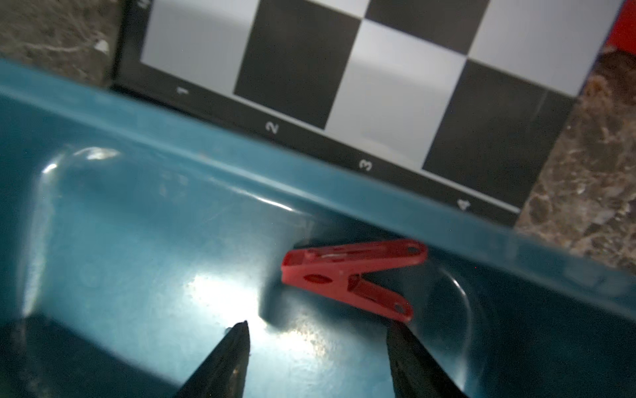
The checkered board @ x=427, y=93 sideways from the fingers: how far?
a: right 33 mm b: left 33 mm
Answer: a
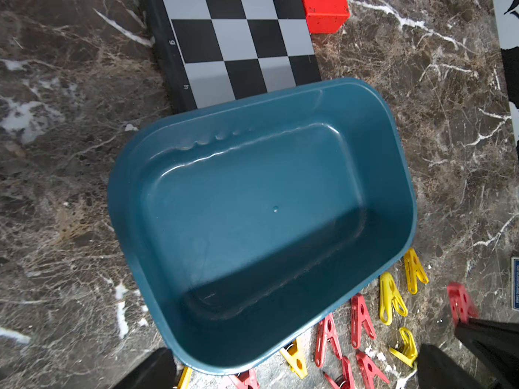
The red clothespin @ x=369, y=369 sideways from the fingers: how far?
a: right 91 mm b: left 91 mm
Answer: a
